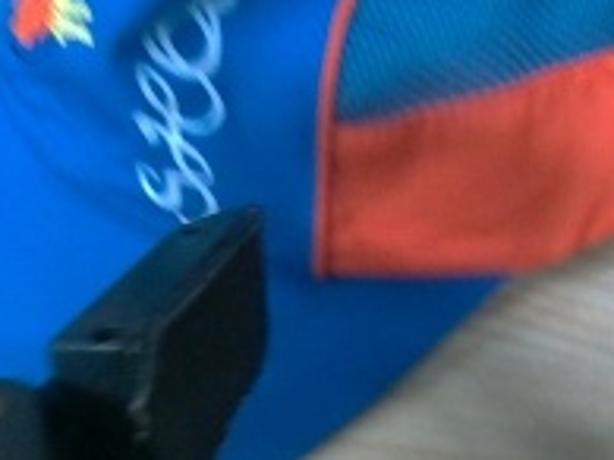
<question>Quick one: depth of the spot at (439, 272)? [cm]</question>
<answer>about 12.8 cm</answer>
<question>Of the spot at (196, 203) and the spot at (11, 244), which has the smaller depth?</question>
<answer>the spot at (196, 203)</answer>
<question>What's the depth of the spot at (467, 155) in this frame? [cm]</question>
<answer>about 11.9 cm</answer>
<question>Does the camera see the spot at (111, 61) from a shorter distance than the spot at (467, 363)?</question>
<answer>yes</answer>
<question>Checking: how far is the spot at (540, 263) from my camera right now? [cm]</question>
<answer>about 12.9 cm</answer>
